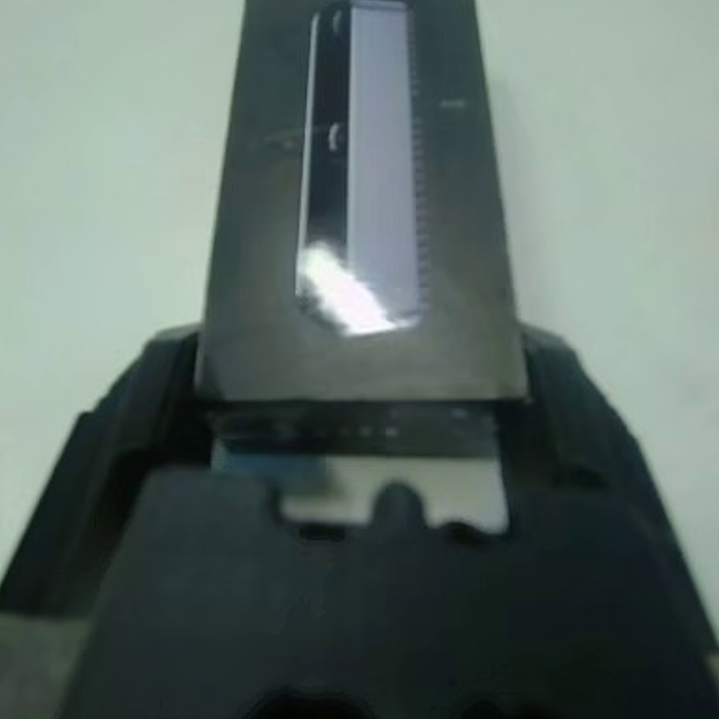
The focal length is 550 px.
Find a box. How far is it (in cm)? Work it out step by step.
Location: (358, 294)
Opposite edges: (219, 212), (503, 212)
Apparent span = 503 − 219 = 284 px
Real span ≈ 5.0 cm
Depth = focal length × real span / apparent span = 550 × 5.0 / 284 = 9.7 cm
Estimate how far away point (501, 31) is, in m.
0.159
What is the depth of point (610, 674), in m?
0.044
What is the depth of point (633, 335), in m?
0.122
